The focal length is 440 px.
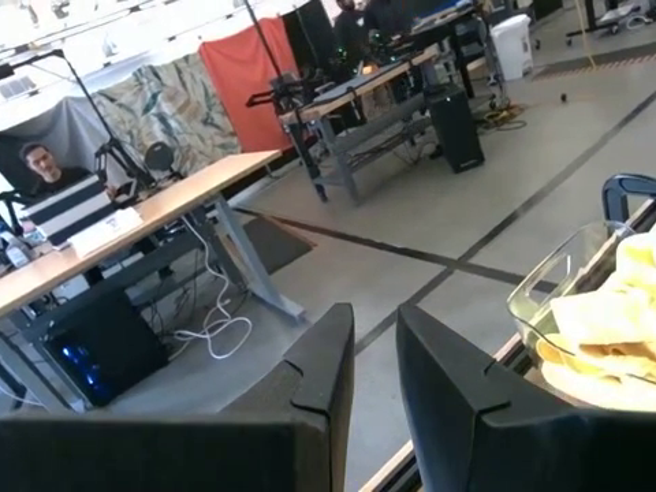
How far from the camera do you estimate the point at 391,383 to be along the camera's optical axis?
1.777 meters

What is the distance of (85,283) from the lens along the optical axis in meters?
2.712

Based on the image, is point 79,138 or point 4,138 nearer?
point 4,138

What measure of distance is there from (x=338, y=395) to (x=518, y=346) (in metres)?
0.468

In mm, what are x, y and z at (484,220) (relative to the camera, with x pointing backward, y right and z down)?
(-2666, 952, -153)

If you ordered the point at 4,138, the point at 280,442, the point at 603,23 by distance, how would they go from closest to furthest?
the point at 280,442 < the point at 4,138 < the point at 603,23

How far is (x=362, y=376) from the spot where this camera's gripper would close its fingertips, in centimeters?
187.9

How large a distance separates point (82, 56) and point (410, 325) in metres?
5.139

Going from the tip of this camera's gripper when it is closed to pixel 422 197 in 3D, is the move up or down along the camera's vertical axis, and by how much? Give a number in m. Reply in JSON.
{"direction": "up", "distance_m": 0.388}

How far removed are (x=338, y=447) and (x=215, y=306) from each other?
10.428 feet

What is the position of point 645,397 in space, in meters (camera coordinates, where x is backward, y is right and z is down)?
(-0.317, 0.235, 0.112)

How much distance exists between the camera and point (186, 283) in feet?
10.319

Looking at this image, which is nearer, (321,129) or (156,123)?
(321,129)

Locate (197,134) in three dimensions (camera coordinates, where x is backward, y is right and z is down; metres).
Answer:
(-4.605, -1.344, -1.149)

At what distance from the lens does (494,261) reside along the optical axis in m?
2.240

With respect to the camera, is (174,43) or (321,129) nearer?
(321,129)

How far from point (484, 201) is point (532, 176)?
374 mm

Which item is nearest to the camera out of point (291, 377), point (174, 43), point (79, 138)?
point (291, 377)

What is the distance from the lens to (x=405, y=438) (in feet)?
4.980

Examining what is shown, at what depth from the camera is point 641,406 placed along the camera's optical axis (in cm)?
32.5

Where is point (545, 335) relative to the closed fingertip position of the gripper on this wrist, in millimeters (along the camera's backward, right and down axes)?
(-271, 178, 58)

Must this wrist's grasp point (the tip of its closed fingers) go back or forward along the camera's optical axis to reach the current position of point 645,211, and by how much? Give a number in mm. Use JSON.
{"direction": "forward", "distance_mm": 479}

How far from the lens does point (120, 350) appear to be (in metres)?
2.576

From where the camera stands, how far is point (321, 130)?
3.520m

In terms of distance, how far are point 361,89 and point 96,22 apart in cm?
286.3

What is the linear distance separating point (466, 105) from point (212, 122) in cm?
264.9

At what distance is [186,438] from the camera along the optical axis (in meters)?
0.035
